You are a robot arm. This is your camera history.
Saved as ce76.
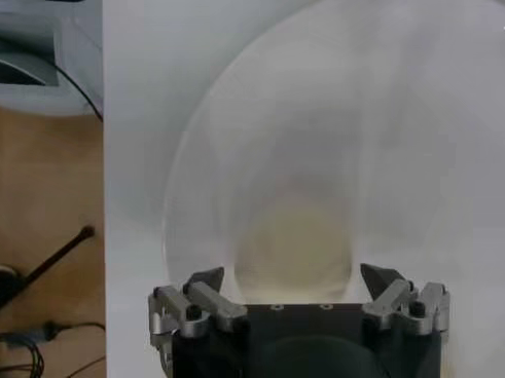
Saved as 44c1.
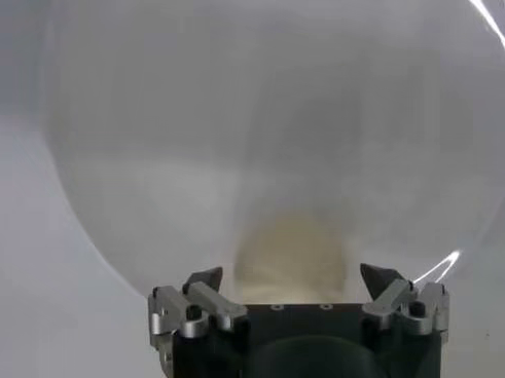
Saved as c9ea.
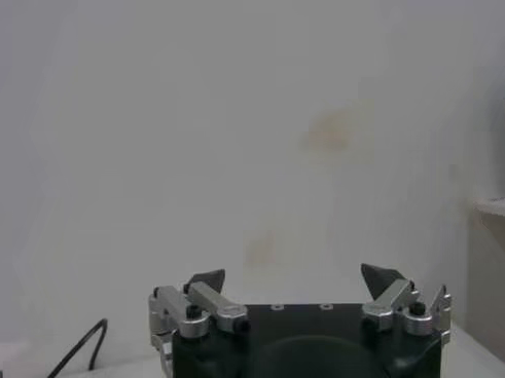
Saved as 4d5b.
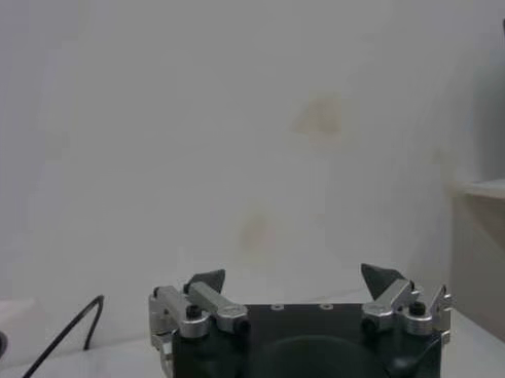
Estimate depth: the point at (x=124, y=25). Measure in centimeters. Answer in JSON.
{"result_cm": 57.5}
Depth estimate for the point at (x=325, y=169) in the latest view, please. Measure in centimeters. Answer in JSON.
{"result_cm": 61.0}
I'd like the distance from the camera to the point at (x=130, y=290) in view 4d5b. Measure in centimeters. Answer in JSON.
{"result_cm": 60.2}
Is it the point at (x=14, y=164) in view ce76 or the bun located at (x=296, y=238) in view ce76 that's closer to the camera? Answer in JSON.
{"result": "bun located at (x=296, y=238) in view ce76"}
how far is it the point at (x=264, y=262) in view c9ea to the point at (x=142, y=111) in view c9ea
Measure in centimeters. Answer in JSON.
{"result_cm": 32.7}
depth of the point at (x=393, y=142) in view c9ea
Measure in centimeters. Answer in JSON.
{"result_cm": 59.2}
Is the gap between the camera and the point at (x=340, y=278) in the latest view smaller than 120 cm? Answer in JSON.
{"result": true}
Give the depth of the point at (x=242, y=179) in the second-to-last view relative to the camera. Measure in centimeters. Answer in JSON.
{"result_cm": 58.6}
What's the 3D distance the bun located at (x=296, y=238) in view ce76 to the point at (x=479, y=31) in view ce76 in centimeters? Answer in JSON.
{"result_cm": 18.0}
